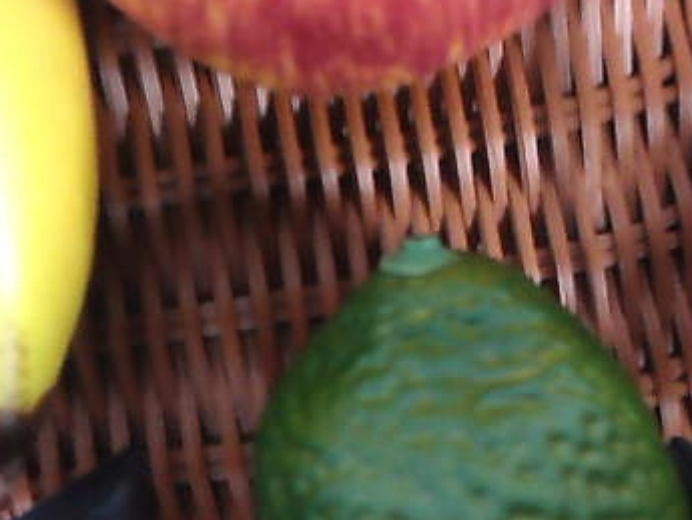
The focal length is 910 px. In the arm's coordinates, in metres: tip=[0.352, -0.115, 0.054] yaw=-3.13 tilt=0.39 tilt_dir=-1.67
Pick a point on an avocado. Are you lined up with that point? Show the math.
Avocado: at (474, 512)
Where the gripper would land: (415, 469)
Offset right in the image ≈ 0.005 m
Offset up in the image ≈ 0.002 m
Image right, in the arm's axes = (cos(yaw), sin(yaw)) = (cos(-3.13), sin(-3.13)) = (-1.000, -0.012)
Image up, in the arm's axes = (-sin(yaw), cos(yaw)) = (0.012, -1.000)
Move = offset right · image right + offset up · image up = 0.005 · (-1.000, -0.012) + 0.002 · (0.012, -1.000) = (-0.005, -0.002) m
Target = tip + move = (0.352, -0.115) + (-0.005, -0.002) = (0.347, -0.117) m
Length of the move = √((-0.005)² + (-0.002)²) = 0.005 m
Lined up (within 0.02 m)? 0.005 < 0.02, so yes
